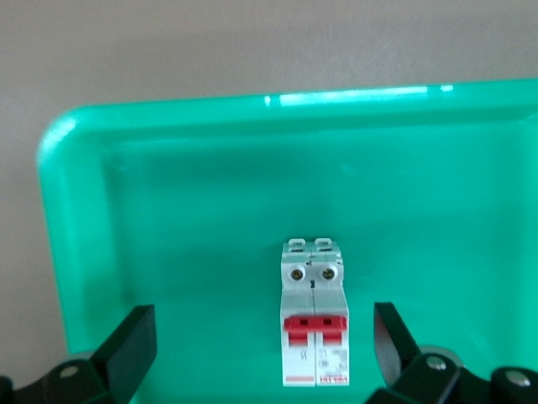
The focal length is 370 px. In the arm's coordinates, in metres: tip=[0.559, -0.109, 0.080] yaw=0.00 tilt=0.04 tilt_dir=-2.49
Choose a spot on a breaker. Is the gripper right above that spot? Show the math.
Breaker: pixel (313, 302)
Going straight down, the gripper lands at: (276, 245)
Error right in the picture ≈ 0.023 m
Error up in the picture ≈ -0.014 m
Picture right, in the arm's axes = (cos(yaw), sin(yaw)) = (cos(0.00), sin(0.00)) = (1.000, 0.000)
Picture up, in the arm's axes = (-sin(yaw), cos(yaw)) = (0.000, 1.000)
Move = error right * picture right + error up * picture up = 0.023 * (1.000, 0.000) + (-0.014) * (0.000, 1.000) = (0.023, -0.014) m
Goal = tip + move = (0.559, -0.109) + (0.023, -0.014) = (0.582, -0.123) m
Distance to move = sqrt(0.023^2 + (-0.014)^2) = 0.027 m
Lined up (within 0.02 m)? 0.027 >= 0.02, so no
